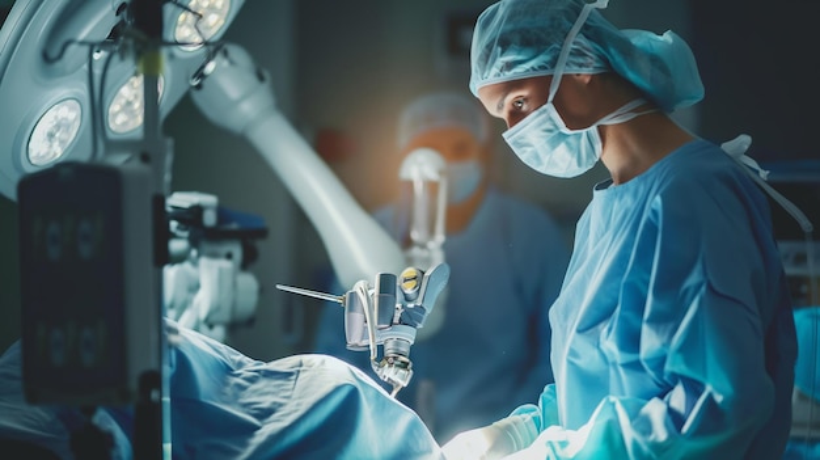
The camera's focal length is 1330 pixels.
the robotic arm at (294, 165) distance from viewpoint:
9 ft.
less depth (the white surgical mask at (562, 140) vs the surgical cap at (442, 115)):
The white surgical mask.
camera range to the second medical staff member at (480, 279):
9 ft.
